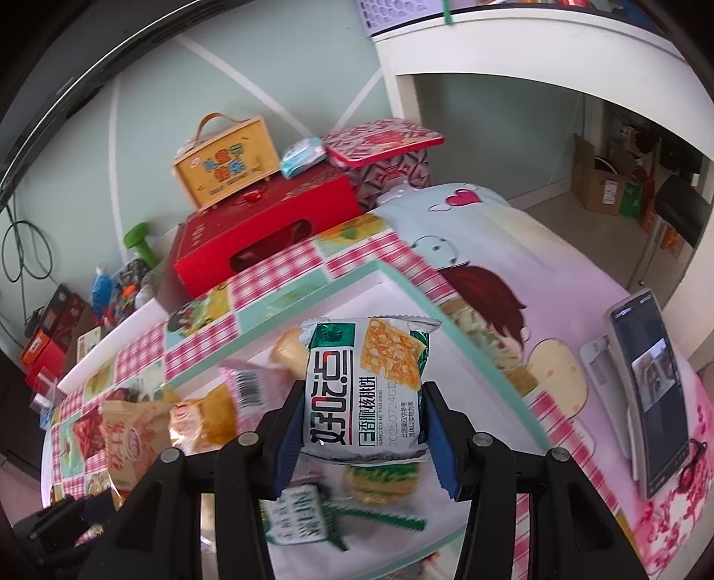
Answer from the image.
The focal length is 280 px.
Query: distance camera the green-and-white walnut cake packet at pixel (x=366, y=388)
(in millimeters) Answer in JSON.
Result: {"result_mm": 107}
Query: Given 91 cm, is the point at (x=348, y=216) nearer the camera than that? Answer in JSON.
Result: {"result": true}
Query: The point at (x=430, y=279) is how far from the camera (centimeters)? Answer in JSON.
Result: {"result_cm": 26.9}
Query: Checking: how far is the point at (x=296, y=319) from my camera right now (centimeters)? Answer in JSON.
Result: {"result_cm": 26.8}
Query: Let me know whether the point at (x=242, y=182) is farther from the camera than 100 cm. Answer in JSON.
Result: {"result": false}
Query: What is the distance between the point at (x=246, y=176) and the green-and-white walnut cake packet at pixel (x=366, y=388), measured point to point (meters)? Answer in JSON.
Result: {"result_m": 0.539}
